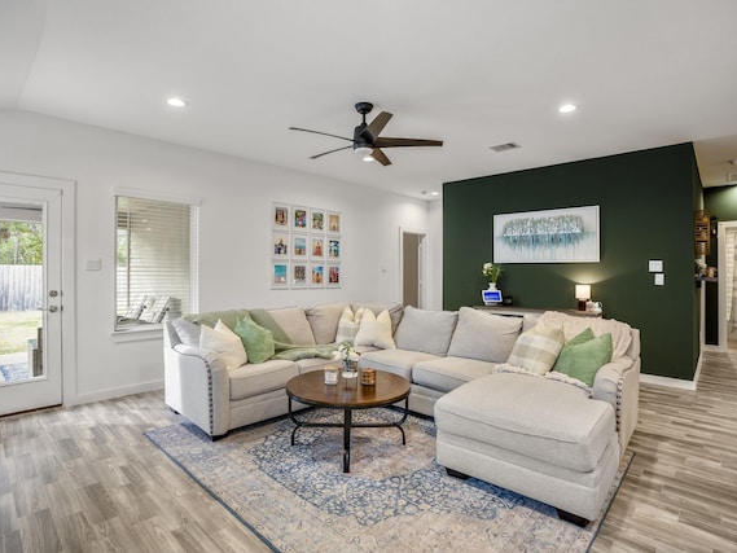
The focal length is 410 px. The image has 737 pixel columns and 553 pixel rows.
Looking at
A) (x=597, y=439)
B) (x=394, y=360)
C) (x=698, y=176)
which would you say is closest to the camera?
(x=597, y=439)

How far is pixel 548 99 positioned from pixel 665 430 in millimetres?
2826

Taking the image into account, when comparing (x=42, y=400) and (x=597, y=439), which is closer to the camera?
(x=597, y=439)

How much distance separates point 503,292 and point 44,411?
18.0 feet

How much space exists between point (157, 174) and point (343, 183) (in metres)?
2.83

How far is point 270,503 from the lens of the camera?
7.25 feet

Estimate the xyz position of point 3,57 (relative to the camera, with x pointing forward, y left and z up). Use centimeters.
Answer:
(256, 229, 138)

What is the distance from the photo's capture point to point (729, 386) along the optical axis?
15.0 ft

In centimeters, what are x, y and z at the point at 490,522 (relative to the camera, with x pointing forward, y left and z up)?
(205, -61, -123)

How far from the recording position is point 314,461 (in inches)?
106

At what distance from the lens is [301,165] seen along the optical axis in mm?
5525

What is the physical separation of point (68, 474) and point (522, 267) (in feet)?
17.6

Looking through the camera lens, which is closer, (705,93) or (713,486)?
(713,486)

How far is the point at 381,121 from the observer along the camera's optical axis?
3136 mm

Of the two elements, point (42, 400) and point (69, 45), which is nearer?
point (69, 45)

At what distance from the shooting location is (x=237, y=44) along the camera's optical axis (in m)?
2.57

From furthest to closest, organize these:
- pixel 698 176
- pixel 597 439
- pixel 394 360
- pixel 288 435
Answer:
pixel 698 176, pixel 394 360, pixel 288 435, pixel 597 439

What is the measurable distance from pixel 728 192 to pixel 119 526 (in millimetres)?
8787

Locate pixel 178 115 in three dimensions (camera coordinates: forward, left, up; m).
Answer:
(3.75, 1.75, 1.48)

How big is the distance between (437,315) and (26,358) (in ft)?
12.5

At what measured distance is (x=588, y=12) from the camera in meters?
2.22

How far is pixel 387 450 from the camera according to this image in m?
2.85

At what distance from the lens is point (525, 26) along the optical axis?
7.71 ft
